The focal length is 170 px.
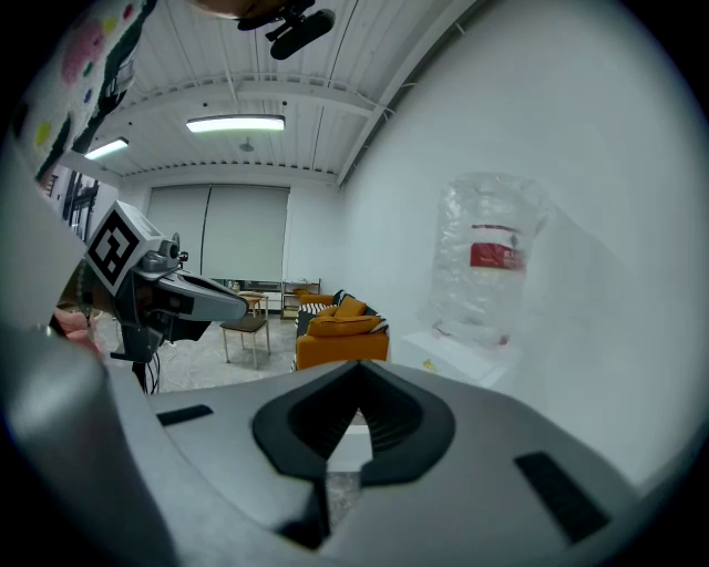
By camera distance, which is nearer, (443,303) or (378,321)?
(443,303)

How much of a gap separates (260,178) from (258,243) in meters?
1.305

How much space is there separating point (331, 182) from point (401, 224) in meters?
2.703

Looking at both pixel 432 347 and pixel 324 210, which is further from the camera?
pixel 324 210

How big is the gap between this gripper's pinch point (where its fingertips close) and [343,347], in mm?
1114

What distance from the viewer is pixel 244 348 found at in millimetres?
1615

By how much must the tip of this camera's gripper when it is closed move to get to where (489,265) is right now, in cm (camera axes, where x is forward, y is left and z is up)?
(22.2, -29.2, 8.2)

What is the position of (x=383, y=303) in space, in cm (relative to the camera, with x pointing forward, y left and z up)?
(136.1, -16.9, -21.5)

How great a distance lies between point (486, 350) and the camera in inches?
14.04

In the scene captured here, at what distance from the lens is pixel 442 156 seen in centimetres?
77.9

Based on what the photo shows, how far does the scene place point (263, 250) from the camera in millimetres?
2937

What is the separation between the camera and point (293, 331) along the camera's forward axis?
7.650 feet

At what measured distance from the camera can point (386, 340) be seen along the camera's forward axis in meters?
1.246

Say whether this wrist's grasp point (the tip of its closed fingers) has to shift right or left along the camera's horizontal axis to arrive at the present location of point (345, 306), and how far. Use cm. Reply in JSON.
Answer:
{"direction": "left", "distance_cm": 19.3}

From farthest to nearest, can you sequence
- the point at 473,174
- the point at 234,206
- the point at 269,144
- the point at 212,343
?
the point at 234,206
the point at 269,144
the point at 212,343
the point at 473,174

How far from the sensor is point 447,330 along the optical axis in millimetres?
443

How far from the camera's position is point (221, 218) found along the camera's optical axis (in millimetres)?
2632

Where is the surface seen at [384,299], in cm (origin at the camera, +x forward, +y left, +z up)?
(135.5, -17.7, -17.7)

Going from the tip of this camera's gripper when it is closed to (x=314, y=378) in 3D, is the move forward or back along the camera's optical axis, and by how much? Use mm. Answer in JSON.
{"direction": "back", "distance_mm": 27}

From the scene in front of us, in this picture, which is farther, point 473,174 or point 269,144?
point 269,144

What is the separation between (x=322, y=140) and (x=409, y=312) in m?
2.749

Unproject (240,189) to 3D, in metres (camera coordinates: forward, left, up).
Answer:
(2.725, 2.483, 1.789)

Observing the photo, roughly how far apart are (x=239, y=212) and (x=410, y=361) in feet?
12.435

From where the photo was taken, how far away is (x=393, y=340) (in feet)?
3.878

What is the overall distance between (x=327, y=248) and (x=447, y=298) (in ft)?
9.669

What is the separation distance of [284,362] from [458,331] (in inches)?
67.18

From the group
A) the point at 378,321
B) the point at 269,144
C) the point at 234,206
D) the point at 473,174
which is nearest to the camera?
the point at 473,174
